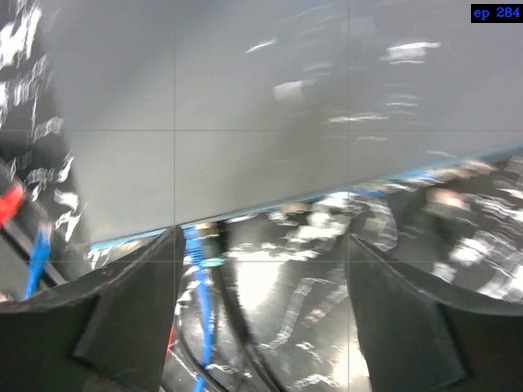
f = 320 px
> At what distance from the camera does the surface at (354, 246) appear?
12.4 cm
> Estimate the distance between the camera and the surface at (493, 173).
24.5 cm
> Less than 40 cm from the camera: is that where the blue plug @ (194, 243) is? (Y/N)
Y
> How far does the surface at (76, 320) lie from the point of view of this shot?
6.3 cm
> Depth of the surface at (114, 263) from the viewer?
10.2 cm
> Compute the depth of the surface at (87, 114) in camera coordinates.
22.8 cm
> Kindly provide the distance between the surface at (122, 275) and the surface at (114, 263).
1.3 cm
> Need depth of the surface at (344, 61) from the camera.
21.2 cm
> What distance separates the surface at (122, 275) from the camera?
9.2 cm
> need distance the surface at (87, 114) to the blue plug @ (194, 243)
12.3 cm
